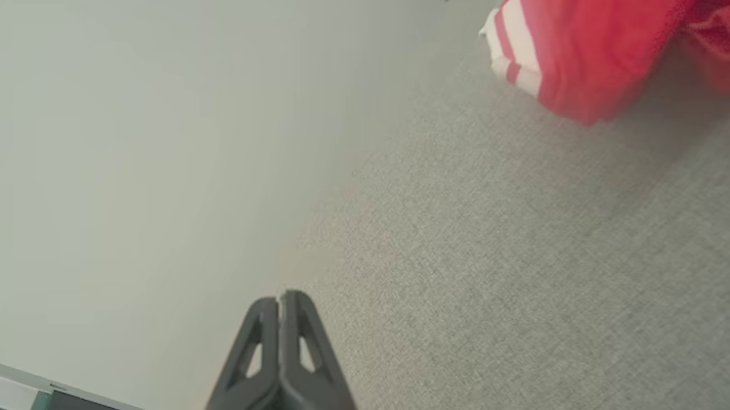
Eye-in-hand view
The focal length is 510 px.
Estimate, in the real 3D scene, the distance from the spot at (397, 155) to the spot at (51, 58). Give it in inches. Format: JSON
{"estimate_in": 22.4}

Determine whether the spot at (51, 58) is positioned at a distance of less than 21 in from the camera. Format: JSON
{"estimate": false}

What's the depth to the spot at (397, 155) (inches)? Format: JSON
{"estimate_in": 14.6}

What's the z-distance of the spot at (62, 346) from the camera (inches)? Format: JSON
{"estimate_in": 34.4}

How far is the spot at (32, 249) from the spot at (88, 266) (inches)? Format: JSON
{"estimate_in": 3.8}

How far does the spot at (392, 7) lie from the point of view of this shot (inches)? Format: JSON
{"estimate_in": 29.1}

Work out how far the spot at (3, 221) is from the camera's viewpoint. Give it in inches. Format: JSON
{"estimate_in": 29.2}

